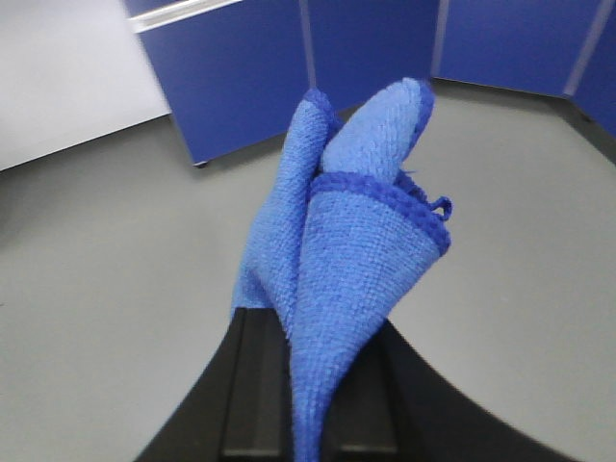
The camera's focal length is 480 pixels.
- Ranking the point at <469, 186> and the point at <307, 127> by distance from the camera, which comes out farther? Answer in a sentence.
- That's the point at <469, 186>.
- For this image, is the camera closer to the point at <207, 211> or not, when compared with the point at <414, 312>?
- No.
- How much distance separates the camera from the point at <139, 227>? Give it in metres. Answer in a sentence.
- The point at <139, 227> sits about 1.39m away.
- Checking: how far is the point at <527, 308> from my camera right now? Give it in metres. Tell me briefly.
- Around 1.09m.
- What's the depth to the point at <428, 141>? Give it in metres. Answer in a sentence.
- I'd say 1.45m.
- Estimate the true distance between the point at <527, 308> and the point at <307, 127>. Give it in metres. Tell me briefly.
- 1.10m
- Not the pixel distance, the real one: how far is the point at <428, 141> from the point at <139, 227>? Give it in metres. Tell me briefly.
- Just about 0.90m.
